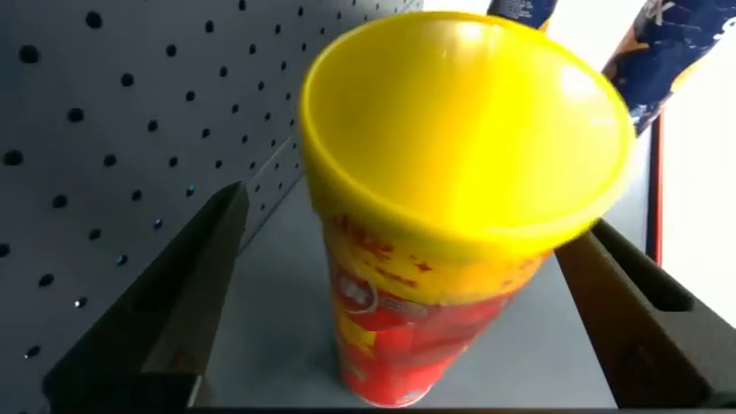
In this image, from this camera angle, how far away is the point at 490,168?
6.9 cm

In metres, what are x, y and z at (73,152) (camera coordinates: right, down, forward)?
(-0.121, -0.026, 0.154)

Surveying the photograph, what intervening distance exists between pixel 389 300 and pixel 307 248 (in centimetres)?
21.6

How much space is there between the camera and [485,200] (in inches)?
2.61

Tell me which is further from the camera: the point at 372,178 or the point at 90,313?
the point at 90,313

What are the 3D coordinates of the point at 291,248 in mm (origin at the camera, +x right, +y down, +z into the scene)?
(-61, 28, 303)

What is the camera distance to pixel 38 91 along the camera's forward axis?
5.34 inches

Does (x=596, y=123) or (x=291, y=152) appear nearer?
(x=596, y=123)

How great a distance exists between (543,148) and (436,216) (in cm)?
2.7

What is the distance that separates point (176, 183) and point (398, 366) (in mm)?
159

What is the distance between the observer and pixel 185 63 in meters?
0.190

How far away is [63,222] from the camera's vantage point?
16.2 cm

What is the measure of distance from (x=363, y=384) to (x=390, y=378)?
0.035 meters

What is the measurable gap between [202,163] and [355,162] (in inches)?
7.38

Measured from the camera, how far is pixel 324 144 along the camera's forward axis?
0.070 m

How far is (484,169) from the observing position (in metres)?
0.069

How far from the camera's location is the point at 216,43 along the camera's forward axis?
0.203m

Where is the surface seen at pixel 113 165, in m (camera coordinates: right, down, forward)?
(-0.118, -0.023, 0.174)

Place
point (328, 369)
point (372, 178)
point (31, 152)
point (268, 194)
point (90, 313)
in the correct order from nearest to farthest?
point (372, 178) → point (31, 152) → point (90, 313) → point (328, 369) → point (268, 194)

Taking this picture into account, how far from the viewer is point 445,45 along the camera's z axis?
0.086 m

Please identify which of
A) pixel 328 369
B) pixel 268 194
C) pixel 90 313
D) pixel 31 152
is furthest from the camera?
pixel 268 194

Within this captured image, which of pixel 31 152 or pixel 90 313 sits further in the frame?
pixel 90 313

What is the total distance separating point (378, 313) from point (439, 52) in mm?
67
